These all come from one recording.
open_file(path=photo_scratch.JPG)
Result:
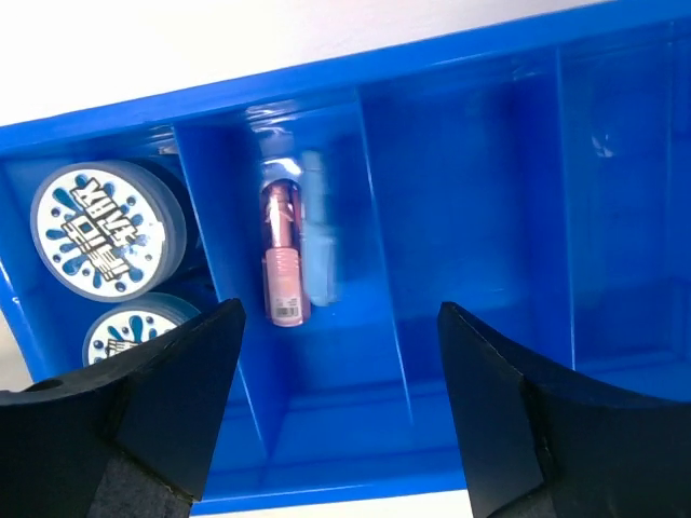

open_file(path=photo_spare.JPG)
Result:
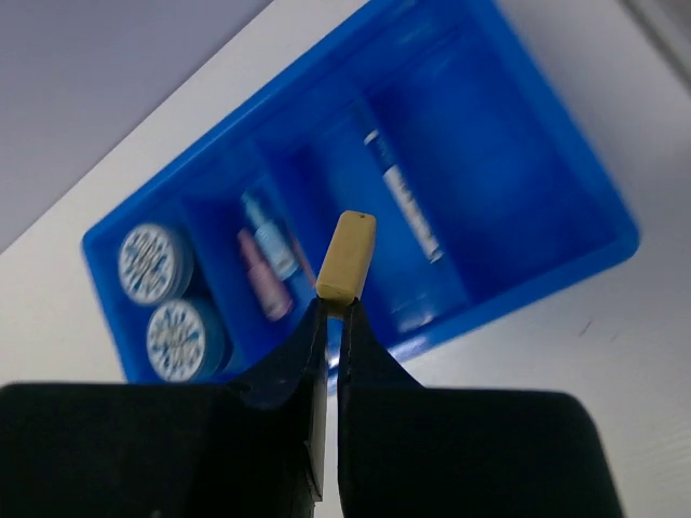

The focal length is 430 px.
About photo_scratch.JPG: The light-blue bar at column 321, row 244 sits 240 millimeters from the camera.
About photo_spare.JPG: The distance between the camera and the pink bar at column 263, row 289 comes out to 351 millimeters.
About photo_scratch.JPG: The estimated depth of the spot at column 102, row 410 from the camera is 69 millimeters.
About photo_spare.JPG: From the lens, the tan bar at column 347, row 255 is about 140 millimeters away.
